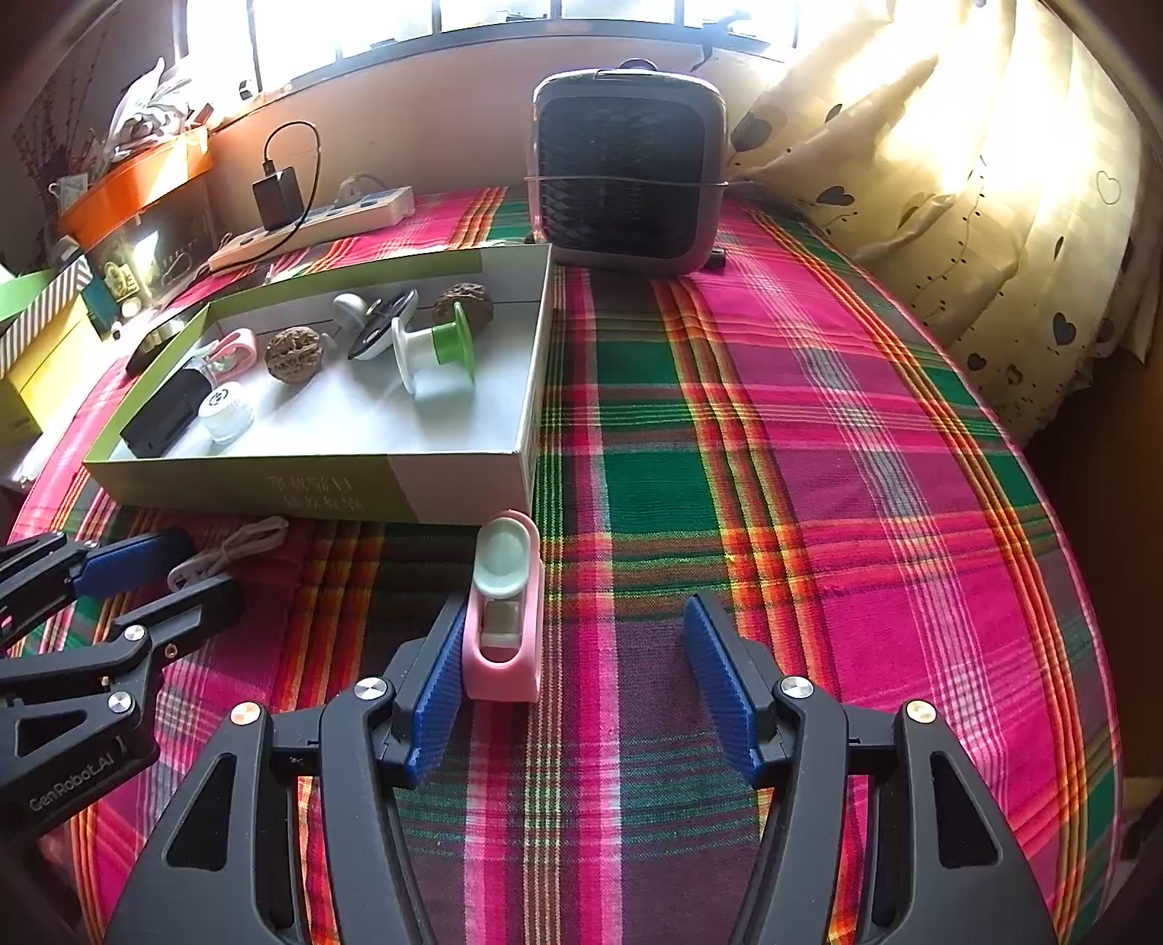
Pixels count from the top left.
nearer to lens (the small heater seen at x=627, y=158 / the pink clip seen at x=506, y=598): The pink clip.
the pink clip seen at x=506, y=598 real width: 2 centimetres.
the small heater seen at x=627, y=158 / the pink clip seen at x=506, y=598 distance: 23 centimetres.
